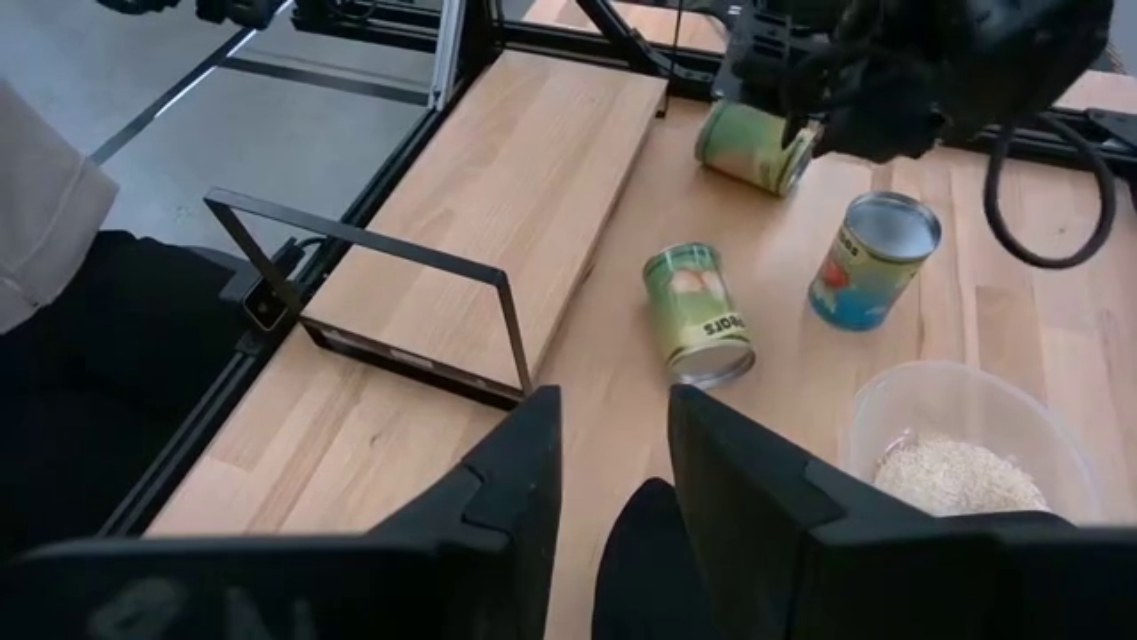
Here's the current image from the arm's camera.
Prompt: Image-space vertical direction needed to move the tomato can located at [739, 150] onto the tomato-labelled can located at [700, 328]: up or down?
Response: down

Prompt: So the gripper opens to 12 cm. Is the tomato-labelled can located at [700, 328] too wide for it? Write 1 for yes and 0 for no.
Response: 0

